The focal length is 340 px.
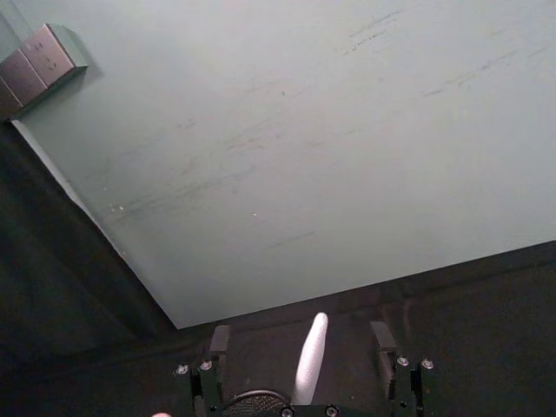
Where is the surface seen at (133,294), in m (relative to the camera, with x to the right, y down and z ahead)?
(-0.391, 0.233, 0.924)

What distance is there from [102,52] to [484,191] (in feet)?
2.671

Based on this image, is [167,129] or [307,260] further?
[307,260]

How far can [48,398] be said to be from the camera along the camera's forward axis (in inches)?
22.51

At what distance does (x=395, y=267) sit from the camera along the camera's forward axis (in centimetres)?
78.2

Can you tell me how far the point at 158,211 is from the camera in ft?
2.784

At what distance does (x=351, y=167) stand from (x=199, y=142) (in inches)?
12.91

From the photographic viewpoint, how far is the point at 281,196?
0.759 meters

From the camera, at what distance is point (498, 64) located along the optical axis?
1.862 feet

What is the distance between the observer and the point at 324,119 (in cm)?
66.5

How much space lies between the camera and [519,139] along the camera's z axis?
0.612 m

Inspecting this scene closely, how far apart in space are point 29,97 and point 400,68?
2.496ft

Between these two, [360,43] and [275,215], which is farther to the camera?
[275,215]

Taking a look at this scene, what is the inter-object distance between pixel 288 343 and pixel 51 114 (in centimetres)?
75.6

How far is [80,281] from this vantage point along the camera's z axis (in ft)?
2.881

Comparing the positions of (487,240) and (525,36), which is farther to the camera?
(487,240)

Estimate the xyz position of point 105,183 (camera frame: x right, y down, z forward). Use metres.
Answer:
(-0.426, -0.063, 0.844)

